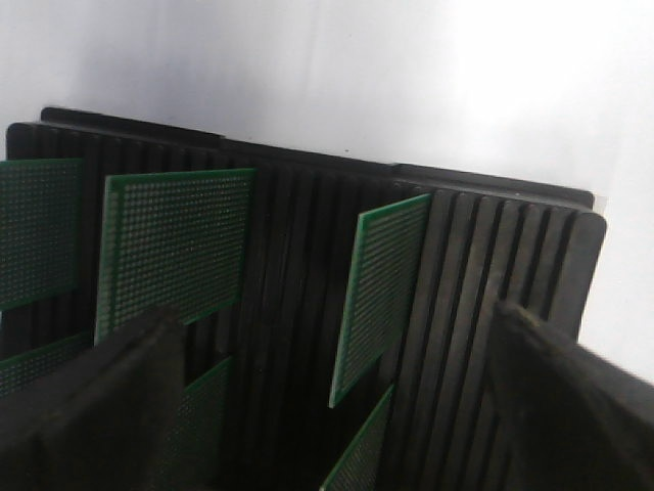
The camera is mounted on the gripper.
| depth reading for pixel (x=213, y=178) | 19.0 cm |
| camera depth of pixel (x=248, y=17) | 24.3 cm |
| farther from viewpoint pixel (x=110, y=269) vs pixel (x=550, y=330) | pixel (x=110, y=269) |
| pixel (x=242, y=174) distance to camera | 20.8 cm |
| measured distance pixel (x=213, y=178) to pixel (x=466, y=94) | 12.7 cm |
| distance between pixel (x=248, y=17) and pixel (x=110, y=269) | 14.7 cm |
